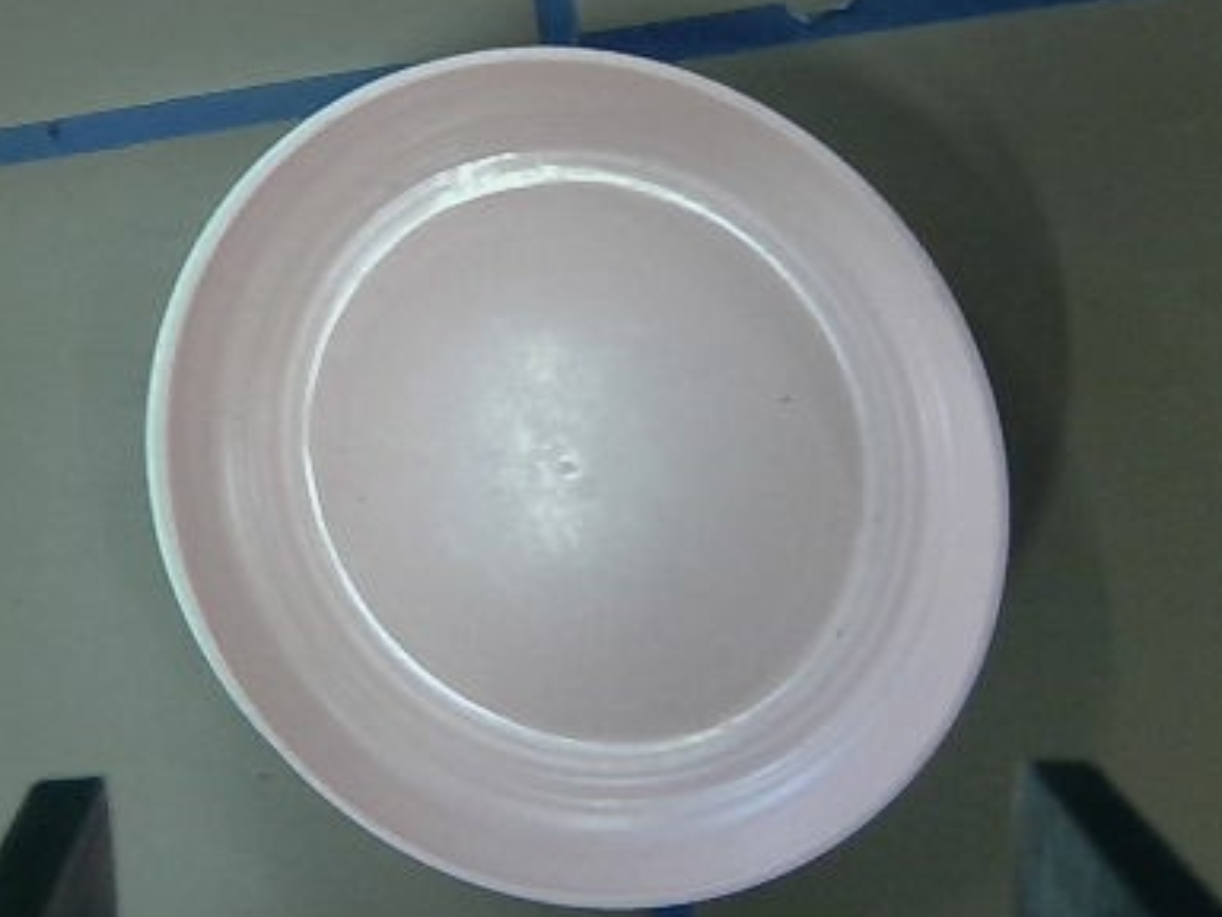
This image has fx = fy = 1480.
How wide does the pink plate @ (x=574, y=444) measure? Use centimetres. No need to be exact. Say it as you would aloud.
twenty-one centimetres

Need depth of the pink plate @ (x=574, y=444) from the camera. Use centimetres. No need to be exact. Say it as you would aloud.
thirty-seven centimetres

